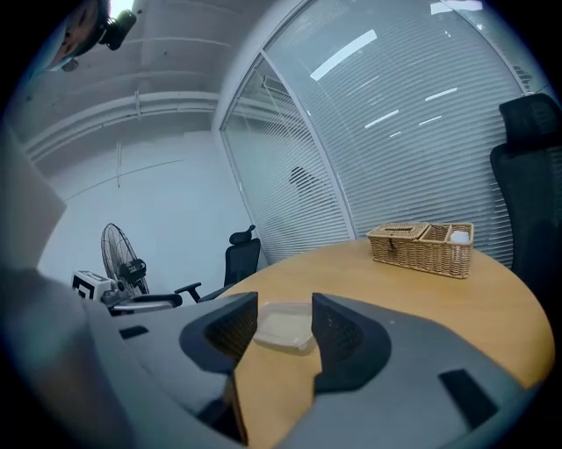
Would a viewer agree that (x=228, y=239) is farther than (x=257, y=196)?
Yes

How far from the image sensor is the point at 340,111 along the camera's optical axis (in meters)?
0.543

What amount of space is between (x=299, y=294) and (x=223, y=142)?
1969 mm

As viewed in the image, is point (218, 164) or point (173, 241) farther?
point (218, 164)

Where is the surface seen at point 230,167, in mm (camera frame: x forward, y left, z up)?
(1575, 664, 761)

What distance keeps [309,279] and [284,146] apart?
2.930 ft

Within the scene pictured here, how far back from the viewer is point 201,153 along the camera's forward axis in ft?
5.184

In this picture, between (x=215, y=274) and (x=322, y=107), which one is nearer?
(x=322, y=107)

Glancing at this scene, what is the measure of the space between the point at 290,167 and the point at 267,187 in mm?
347

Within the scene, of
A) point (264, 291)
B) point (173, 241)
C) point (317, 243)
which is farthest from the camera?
point (173, 241)

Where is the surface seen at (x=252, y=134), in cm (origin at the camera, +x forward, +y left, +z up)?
(111.8, 28.3, 88.0)

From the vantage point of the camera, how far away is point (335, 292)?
36.1 cm

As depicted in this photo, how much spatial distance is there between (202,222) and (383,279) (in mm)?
1722

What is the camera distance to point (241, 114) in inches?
45.04

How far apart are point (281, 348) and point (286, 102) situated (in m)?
1.230

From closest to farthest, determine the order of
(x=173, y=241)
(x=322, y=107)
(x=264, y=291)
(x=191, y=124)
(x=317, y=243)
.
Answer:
(x=264, y=291), (x=322, y=107), (x=317, y=243), (x=173, y=241), (x=191, y=124)

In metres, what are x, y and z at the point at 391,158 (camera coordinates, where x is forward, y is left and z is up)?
(0.466, -0.500, 0.309)

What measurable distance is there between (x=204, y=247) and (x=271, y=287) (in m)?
1.261

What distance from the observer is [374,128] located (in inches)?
18.35

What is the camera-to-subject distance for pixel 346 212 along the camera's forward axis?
707mm

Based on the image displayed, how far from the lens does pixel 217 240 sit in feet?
5.001

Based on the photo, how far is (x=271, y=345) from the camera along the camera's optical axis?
0.215 metres

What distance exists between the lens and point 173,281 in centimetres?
119.4
